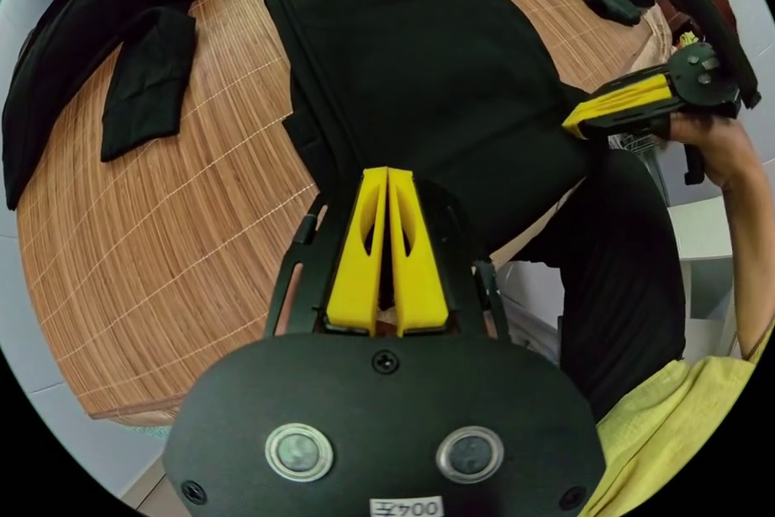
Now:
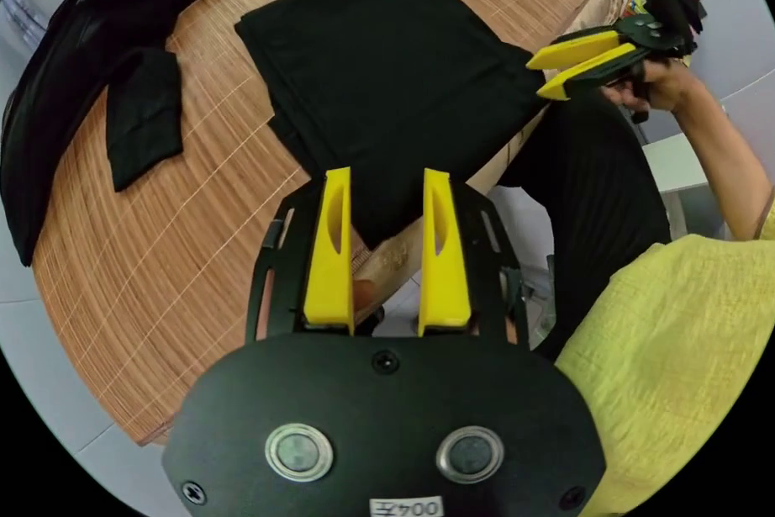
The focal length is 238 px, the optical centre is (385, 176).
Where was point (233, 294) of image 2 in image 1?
[205, 315]
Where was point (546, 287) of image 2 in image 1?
[554, 349]
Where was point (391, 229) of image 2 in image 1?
hidden
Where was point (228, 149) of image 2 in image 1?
[229, 142]
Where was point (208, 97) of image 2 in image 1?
[220, 75]
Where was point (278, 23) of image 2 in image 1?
[318, 1]
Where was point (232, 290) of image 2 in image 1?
[205, 310]
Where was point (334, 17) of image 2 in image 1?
[388, 6]
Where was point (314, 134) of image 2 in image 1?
[338, 149]
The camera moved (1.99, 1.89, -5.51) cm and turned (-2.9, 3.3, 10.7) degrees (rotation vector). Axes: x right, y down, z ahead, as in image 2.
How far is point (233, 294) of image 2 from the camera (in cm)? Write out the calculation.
Match in image 1: (205, 315)
Lens distortion: too large to triangulate
Depth by eye: about 21.0 cm
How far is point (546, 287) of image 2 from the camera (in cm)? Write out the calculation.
Match in image 1: (554, 349)
Lens distortion: too large to triangulate
Depth by eye: about 43.0 cm
